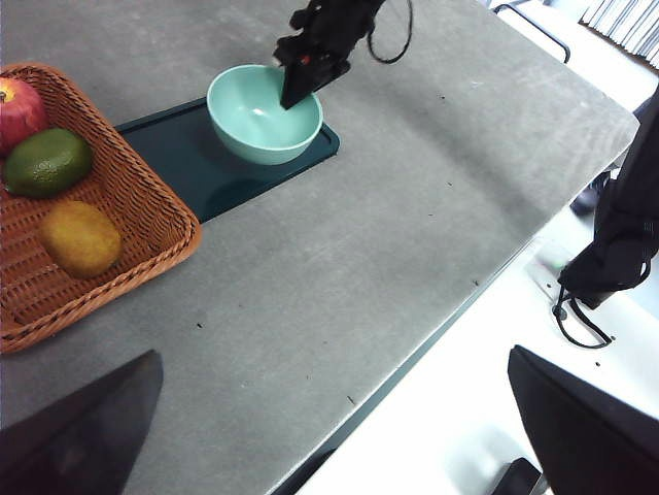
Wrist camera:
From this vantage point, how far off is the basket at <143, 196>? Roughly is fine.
0.45 m
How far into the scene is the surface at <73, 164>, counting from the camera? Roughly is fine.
0.45 m
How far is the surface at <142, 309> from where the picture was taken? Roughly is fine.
0.44 m
